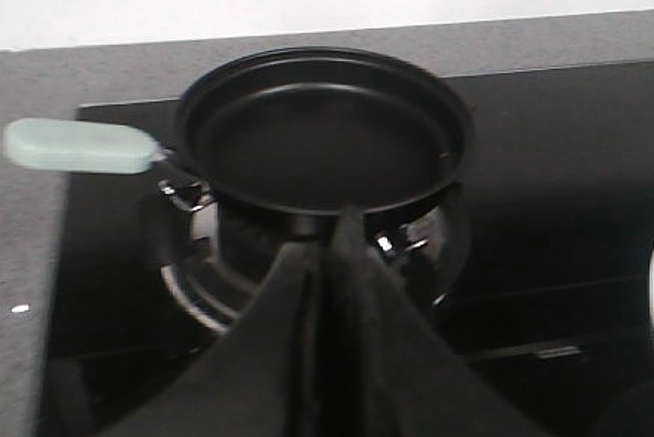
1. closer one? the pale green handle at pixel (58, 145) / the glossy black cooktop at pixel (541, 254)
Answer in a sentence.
Of the pale green handle at pixel (58, 145) and the glossy black cooktop at pixel (541, 254), the one in front from the camera's view is the pale green handle.
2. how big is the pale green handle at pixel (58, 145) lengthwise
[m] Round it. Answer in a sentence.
The span of the pale green handle at pixel (58, 145) along its longest direction is 0.07 m.
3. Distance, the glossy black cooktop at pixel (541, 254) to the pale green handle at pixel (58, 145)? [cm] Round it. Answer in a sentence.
Going straight from the glossy black cooktop at pixel (541, 254) to the pale green handle at pixel (58, 145) covers 28 cm.
